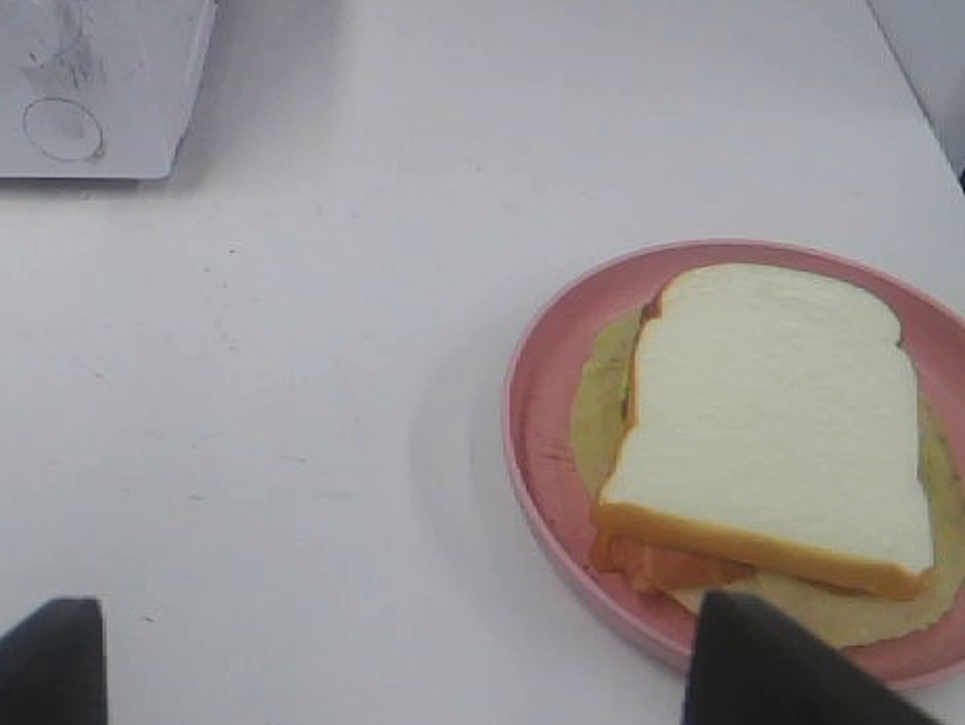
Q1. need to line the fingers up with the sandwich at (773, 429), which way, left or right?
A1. right

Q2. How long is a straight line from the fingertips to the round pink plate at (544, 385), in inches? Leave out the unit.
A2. 12.6

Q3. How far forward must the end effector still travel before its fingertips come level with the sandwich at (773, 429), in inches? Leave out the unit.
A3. 9.5

